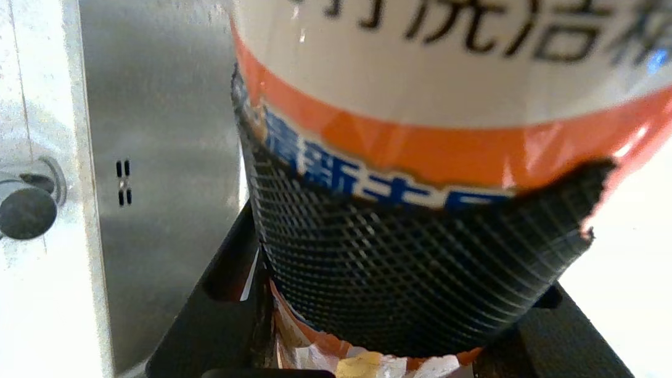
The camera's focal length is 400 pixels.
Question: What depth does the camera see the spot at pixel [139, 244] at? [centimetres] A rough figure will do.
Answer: 45

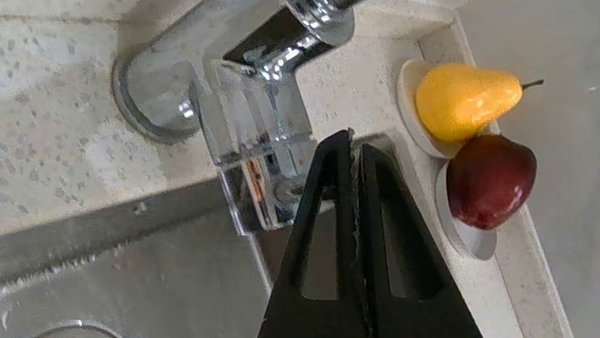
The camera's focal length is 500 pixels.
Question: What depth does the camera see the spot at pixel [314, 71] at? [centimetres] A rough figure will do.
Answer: 39

